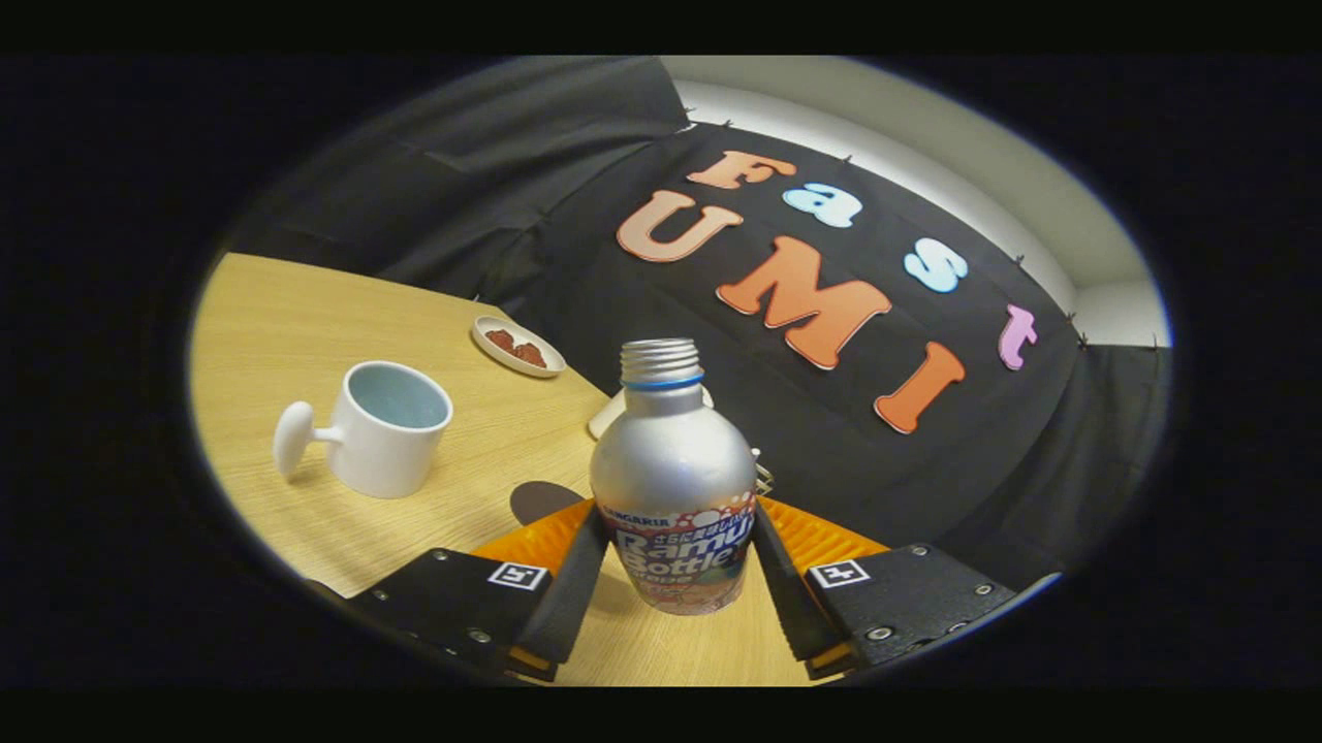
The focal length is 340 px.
Query: Someone facing the camera is told to glance toward the cup at (387,428). With 12 o'clock straight ahead, should they glance nearer 9 o'clock or 3 o'clock? Answer in JSON.
Result: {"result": "3 o'clock"}
Query: A guess about which side of the bottle at (673,485) the cup at (387,428) is on turned out correct. Which side was guessed, right or left? Answer in JSON.
Result: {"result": "left"}
